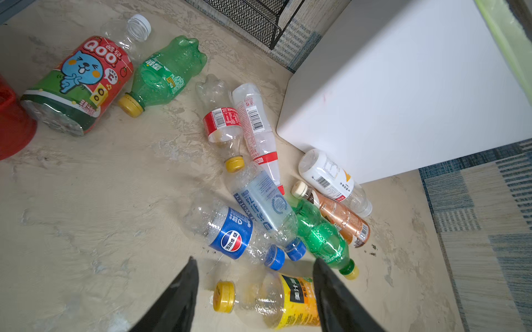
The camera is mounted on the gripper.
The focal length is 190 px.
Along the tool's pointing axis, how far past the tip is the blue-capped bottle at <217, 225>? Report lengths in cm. 11.3 centimetres
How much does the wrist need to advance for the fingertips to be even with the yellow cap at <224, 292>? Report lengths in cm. 6.9 centimetres
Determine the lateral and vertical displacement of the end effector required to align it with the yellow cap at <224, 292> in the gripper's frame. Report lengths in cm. left by 3.9 centimetres / down by 14.2 centimetres
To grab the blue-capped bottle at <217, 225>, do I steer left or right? left
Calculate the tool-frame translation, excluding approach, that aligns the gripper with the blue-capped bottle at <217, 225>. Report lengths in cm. left by 5.1 centimetres / down by 8.5 centimetres
